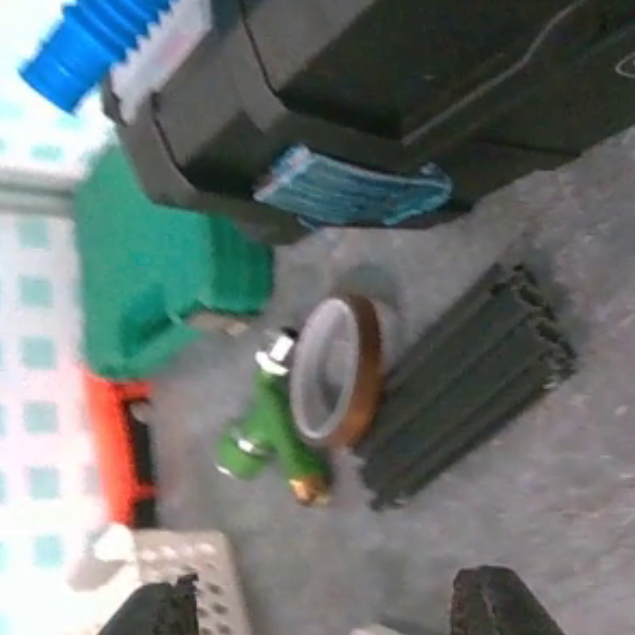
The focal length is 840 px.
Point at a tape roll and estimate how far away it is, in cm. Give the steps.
Pixel: (346, 389)
Endpoints: (336, 296), (336, 446)
Size in pixels = 446 − 296 = 150 px
Actual size ≈ 8.8 cm
Distance from the camera = focal length × actual size / size in pixels = 840 × 8.8 / 150 = 49.3 cm
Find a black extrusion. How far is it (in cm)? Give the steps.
Pixel: (495, 350)
Endpoints: (415, 345), (490, 437)
Size in pixels = √((490 − 415)² + (437 − 345)²) = 119 px
Actual size ≈ 6.0 cm
Distance from the camera = focal length × actual size / size in pixels = 840 × 6.0 / 119 = 42.4 cm
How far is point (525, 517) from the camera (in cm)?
39.7
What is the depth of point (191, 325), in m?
0.593
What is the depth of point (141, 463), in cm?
75.1
